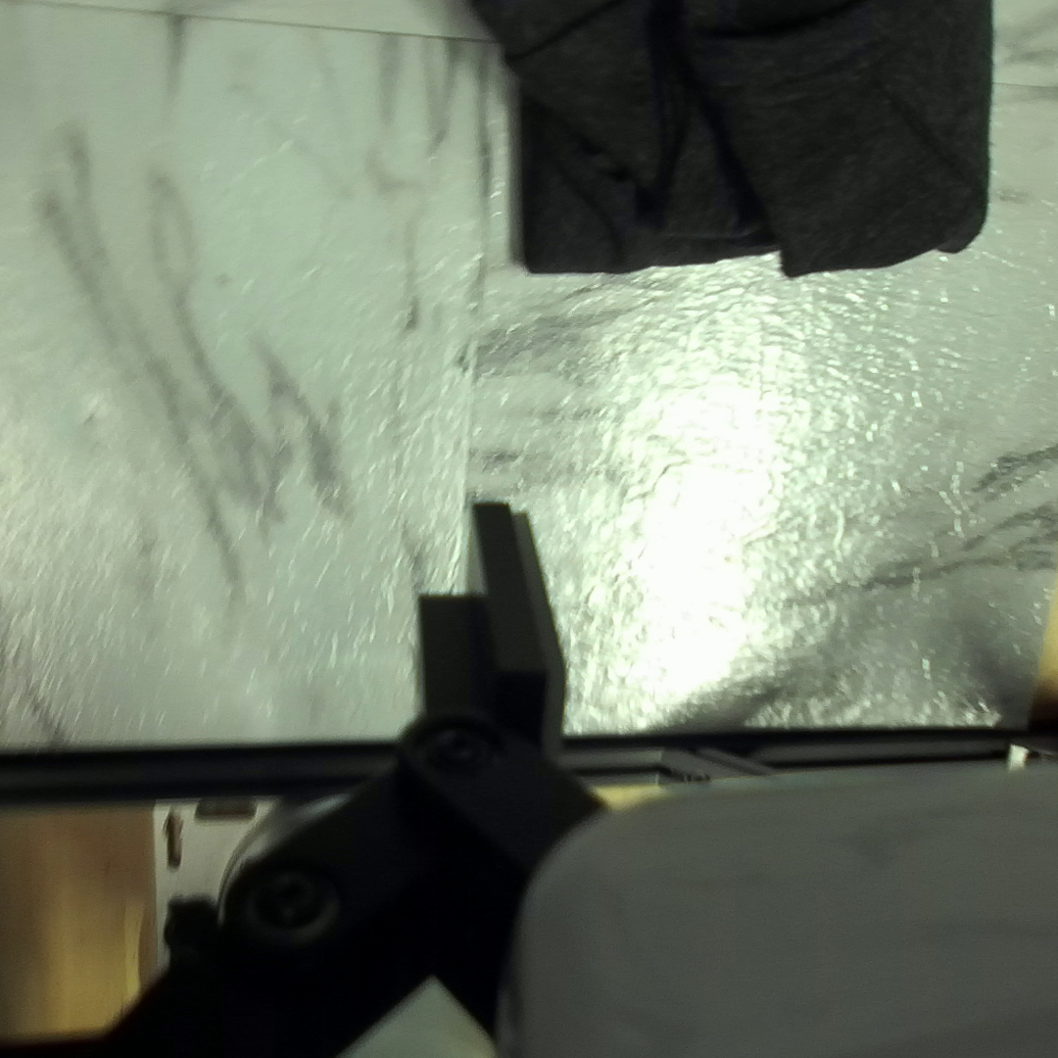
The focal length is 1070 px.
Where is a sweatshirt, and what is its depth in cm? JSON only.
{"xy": [846, 146], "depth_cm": 39.2}
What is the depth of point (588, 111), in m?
0.403
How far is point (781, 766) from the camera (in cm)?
53.4
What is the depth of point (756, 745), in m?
0.542
